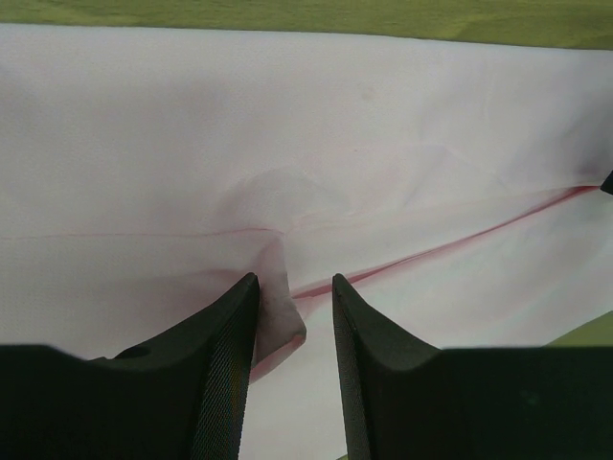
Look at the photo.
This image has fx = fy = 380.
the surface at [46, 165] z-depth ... 13.6 centimeters
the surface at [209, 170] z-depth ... 16.3 centimeters
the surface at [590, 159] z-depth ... 29.7 centimeters
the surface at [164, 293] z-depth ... 16.5 centimeters
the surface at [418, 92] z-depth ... 20.5 centimeters
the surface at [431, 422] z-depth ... 3.8 centimeters
